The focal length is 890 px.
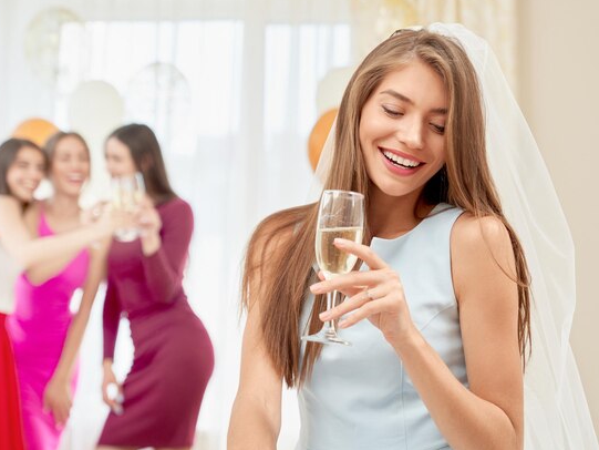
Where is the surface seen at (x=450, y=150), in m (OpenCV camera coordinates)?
(0.28, -0.14, 1.66)

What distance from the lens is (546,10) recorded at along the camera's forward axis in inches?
186

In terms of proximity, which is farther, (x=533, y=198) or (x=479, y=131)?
(x=533, y=198)

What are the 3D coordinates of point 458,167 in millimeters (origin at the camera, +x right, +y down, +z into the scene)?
(303, -109, 1697)

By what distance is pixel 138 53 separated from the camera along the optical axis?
4705 millimetres

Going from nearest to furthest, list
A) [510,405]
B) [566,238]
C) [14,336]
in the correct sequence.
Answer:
[510,405]
[566,238]
[14,336]

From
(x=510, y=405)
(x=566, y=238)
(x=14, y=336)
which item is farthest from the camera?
(x=14, y=336)

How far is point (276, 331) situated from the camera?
1793 mm

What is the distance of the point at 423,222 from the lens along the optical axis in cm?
186

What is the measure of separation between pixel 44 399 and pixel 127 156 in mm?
1265

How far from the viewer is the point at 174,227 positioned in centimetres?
443

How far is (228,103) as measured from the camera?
15.4 ft

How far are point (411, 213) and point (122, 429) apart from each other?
8.60ft

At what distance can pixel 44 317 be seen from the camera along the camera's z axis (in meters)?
4.33

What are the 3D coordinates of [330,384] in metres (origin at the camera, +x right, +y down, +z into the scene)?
(0.06, 0.32, 1.78)

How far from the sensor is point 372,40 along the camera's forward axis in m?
4.55

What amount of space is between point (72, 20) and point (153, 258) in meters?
1.34

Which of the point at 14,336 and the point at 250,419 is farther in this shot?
the point at 14,336

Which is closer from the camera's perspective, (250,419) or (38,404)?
(250,419)

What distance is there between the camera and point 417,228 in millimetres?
1857

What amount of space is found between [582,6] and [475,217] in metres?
3.38

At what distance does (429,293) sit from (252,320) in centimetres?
37

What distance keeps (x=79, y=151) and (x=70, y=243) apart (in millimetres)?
472
